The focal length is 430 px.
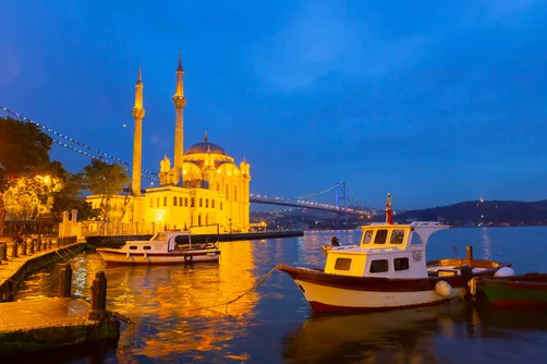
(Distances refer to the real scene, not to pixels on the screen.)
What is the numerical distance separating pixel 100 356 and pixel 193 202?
67.9 meters

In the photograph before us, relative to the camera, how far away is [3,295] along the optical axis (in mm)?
11553

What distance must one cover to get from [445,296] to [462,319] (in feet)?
4.49

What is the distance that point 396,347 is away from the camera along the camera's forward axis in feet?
32.9

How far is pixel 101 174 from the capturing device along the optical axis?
5599 centimetres

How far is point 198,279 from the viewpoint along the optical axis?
21524mm

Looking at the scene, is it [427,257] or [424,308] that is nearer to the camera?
[424,308]

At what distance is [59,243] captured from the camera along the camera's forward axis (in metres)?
36.7

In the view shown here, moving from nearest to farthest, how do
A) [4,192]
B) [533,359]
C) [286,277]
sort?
[533,359], [286,277], [4,192]

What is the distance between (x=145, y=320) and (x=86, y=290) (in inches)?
265

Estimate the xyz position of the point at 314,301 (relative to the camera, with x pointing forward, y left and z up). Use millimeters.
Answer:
(13456, -1274, -3739)

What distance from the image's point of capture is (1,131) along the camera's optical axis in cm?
3775

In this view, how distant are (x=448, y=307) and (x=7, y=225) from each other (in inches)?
2339

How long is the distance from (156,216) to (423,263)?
6194 centimetres

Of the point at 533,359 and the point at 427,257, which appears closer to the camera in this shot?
the point at 533,359

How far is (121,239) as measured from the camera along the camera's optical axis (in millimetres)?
50597

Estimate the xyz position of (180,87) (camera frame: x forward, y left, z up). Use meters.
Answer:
(76.93, 16.75, 16.90)

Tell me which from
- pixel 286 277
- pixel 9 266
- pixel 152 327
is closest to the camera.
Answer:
pixel 152 327

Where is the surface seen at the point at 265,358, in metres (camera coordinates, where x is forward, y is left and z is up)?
(9.06, 0.18, -3.73)

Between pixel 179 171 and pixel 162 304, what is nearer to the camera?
pixel 162 304

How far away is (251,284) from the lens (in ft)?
66.2

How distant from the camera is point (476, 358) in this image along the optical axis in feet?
31.0

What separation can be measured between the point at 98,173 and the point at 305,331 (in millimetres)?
50621
